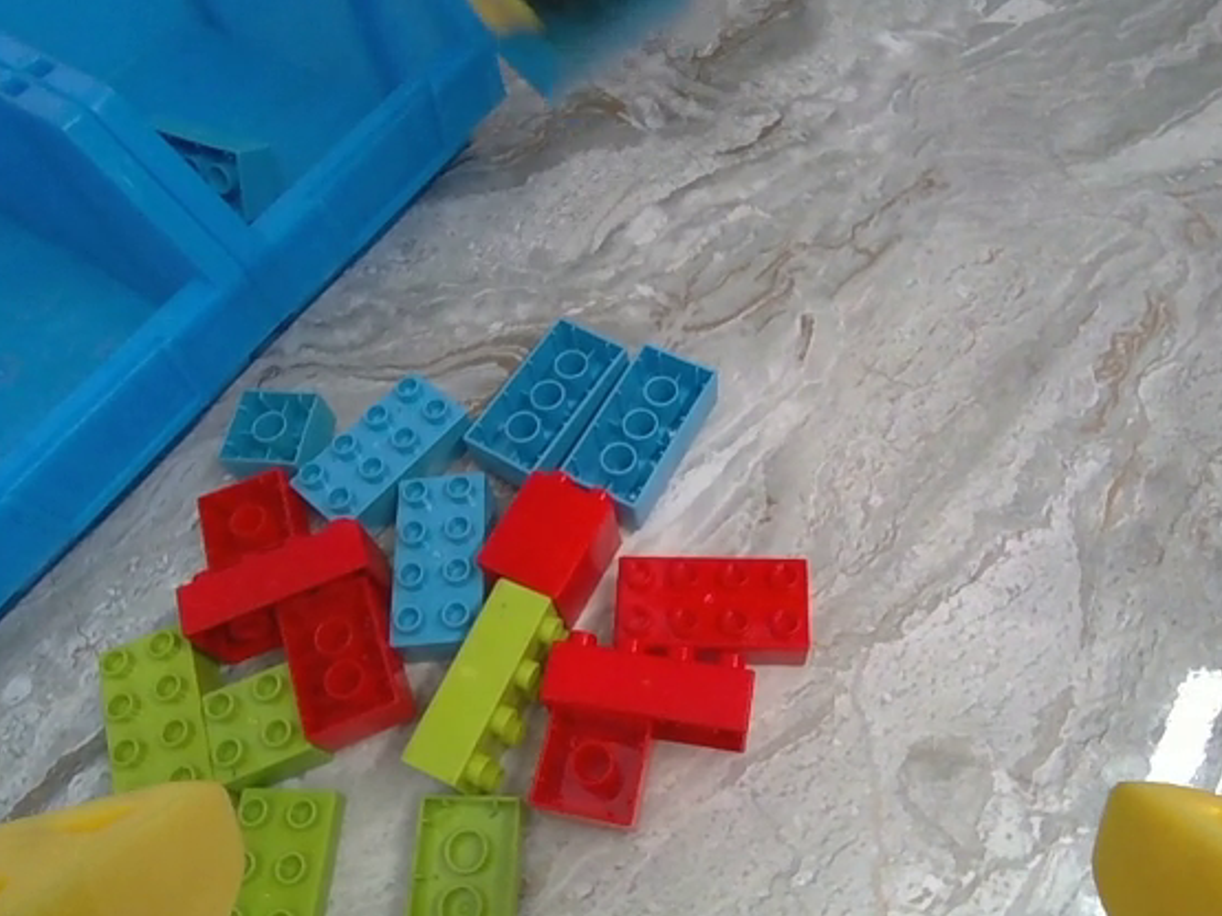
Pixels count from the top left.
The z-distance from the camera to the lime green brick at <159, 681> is 28.2cm.
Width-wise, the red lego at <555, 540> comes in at 3.9cm.
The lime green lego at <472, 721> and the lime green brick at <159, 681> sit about 11.0cm from each other.
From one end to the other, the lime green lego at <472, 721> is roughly 6.3cm.
